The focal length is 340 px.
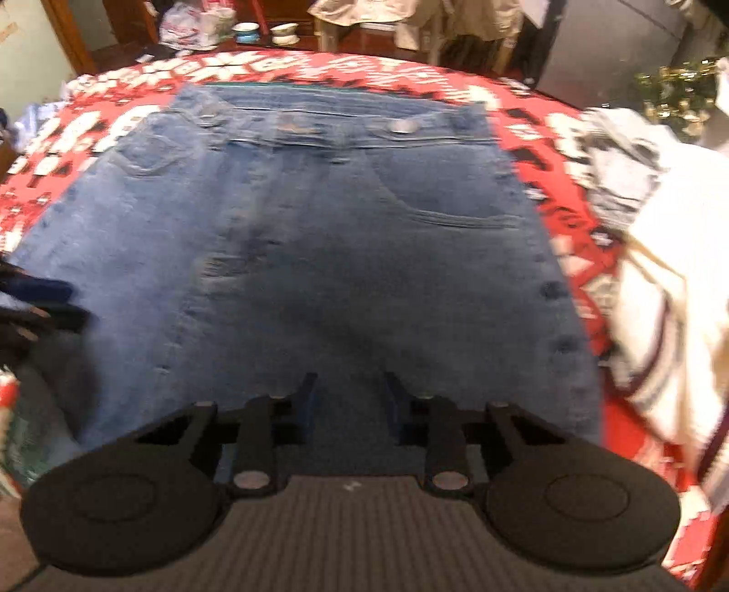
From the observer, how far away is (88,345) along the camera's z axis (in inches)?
6.79

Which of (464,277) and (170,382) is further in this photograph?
(464,277)

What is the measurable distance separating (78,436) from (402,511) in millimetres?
211

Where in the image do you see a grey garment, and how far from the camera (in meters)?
[624,168], 0.203 meters

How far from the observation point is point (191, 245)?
196 mm

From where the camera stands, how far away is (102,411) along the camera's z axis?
15.5cm

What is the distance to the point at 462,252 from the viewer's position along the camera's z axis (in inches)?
7.57

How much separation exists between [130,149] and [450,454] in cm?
34.3

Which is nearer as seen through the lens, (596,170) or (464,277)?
(464,277)

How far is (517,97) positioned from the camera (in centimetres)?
28.7

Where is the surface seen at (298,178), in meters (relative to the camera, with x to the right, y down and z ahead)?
(-0.035, -0.081, 0.213)

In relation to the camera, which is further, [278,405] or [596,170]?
[596,170]

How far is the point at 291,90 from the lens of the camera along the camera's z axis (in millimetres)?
271

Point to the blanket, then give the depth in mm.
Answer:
(538, 136), 258 mm

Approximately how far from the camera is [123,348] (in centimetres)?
17.1

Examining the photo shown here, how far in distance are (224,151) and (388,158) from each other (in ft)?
0.409

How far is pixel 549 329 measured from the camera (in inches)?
6.83

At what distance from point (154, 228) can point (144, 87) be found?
296 mm

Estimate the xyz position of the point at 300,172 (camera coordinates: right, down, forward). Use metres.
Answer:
(-0.035, -0.086, 0.214)
